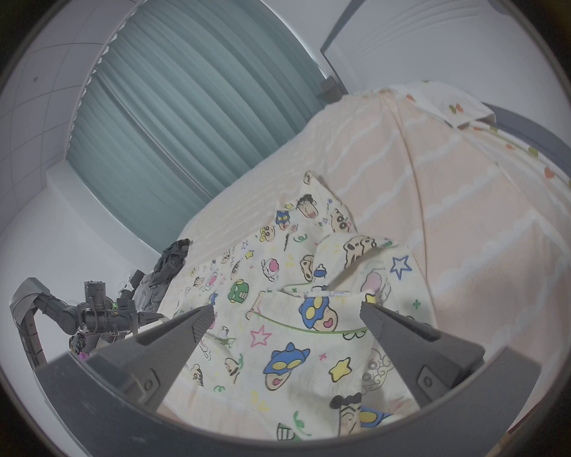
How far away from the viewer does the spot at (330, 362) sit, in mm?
about 117 millimeters
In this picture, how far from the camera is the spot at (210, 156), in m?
about 1.460 meters
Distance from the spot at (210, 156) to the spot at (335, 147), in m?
about 1.542 meters
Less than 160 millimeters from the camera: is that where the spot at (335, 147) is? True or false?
false
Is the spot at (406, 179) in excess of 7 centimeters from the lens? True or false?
true
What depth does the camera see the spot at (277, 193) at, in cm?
about 50.6 centimeters
